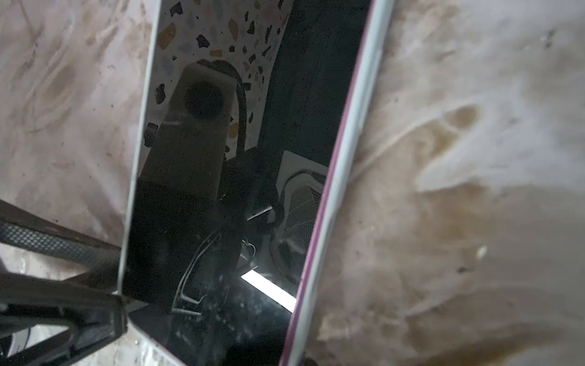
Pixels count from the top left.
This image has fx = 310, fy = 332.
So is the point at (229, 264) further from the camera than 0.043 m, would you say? yes
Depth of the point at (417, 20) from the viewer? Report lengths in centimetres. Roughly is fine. 8 cm
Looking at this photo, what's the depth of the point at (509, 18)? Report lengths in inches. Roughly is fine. 3 in
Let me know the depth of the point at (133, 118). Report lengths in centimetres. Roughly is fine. 12 cm
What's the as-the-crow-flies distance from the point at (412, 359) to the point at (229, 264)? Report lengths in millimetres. 58 mm
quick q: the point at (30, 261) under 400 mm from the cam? yes
